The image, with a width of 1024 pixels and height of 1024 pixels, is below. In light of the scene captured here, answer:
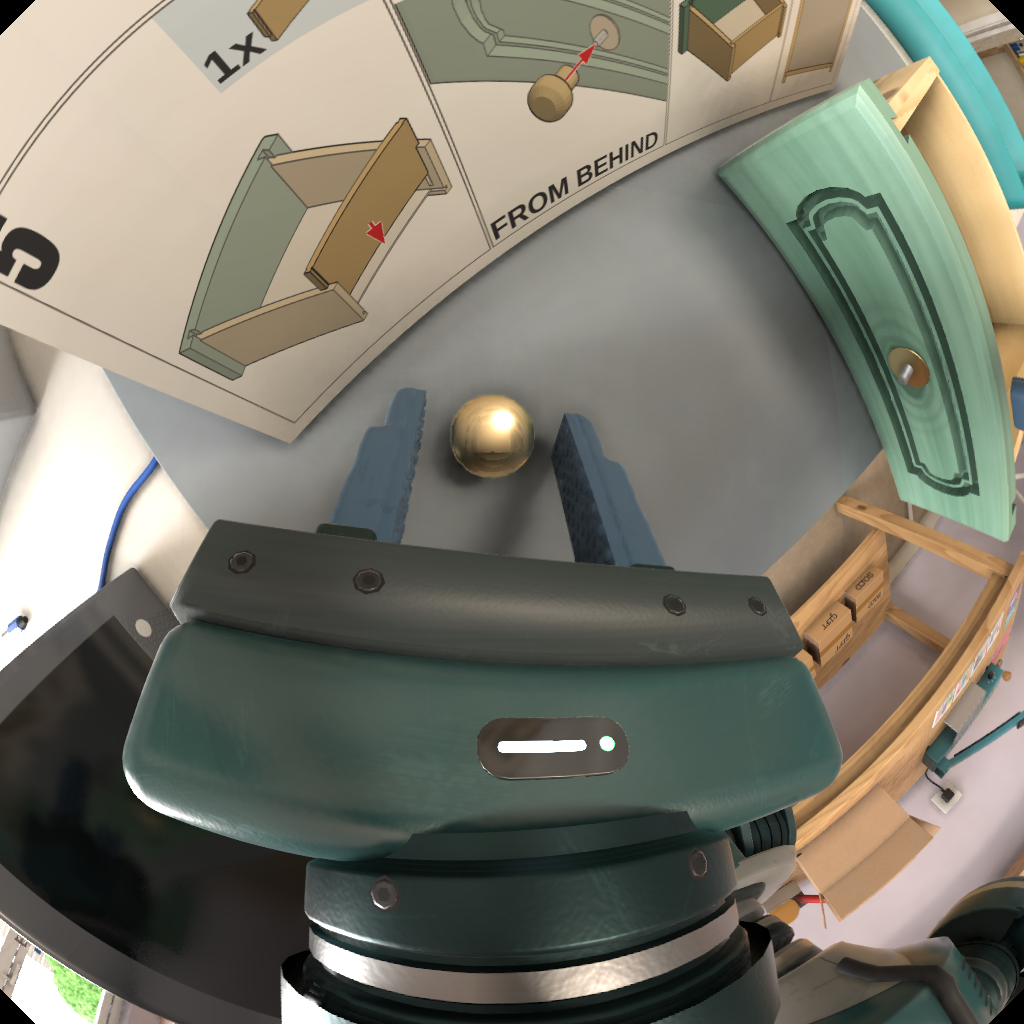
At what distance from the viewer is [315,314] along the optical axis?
0.367ft

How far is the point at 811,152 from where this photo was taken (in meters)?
0.092

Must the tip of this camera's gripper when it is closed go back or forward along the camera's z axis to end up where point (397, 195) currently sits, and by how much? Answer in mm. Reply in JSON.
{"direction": "back", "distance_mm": 55}

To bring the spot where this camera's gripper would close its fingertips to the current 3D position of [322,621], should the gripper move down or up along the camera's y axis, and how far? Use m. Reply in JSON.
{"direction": "down", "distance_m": 0.046}

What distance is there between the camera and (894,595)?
124.9 centimetres

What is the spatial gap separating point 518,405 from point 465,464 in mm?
27

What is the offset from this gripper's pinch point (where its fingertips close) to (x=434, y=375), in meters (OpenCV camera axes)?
(-0.023, -0.022, 0.010)

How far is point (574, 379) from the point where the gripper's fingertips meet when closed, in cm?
4.4

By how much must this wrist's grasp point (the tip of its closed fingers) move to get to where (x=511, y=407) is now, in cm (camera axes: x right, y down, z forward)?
(0.7, -0.4, -0.9)

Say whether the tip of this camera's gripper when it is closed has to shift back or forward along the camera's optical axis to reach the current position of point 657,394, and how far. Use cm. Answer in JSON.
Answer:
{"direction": "forward", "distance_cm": 2.5}

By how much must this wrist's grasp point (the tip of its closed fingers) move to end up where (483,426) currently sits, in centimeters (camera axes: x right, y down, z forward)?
(-0.2, 0.3, -1.0)

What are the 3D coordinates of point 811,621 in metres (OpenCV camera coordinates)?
(0.951, 0.348, 1.073)

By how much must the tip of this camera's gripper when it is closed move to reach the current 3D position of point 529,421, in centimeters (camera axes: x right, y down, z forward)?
(1.3, 0.0, -0.5)

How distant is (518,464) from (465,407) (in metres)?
0.027

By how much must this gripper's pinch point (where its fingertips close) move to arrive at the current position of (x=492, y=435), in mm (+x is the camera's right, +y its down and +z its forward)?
(1, 6, -9)

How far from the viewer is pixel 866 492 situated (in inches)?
48.23

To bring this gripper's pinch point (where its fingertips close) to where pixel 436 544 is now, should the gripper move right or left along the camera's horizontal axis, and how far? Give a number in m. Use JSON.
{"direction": "left", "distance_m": 0.025}

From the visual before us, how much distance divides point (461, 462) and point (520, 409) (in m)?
0.027

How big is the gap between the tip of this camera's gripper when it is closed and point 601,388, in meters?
0.054

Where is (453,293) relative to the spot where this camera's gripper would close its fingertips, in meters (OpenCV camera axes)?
(-0.016, -0.055, 0.001)
